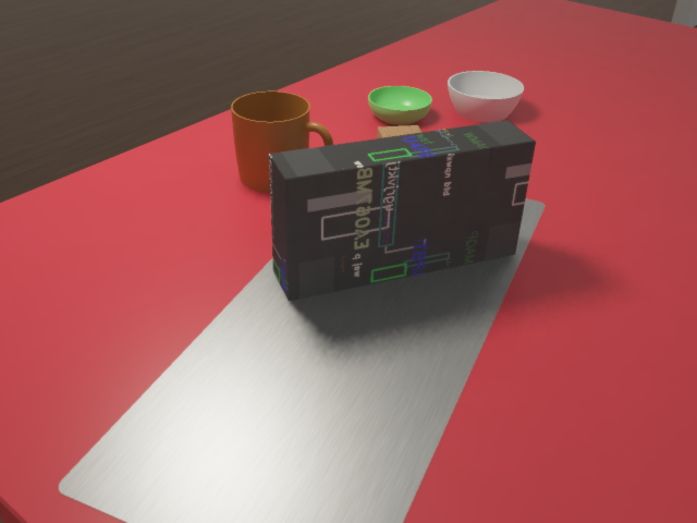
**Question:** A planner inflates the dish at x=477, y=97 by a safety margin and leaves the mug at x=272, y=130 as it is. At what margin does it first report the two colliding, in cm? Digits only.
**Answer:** 23.8

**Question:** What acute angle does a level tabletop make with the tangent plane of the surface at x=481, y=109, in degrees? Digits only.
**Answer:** 69

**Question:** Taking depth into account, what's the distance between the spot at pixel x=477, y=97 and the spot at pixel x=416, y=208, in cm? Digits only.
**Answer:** 35.6

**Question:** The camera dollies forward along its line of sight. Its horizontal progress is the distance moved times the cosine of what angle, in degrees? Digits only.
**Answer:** 34

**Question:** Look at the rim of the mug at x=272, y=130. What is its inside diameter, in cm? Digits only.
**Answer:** 8.0

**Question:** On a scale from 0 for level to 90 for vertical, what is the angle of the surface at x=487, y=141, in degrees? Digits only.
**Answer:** 0

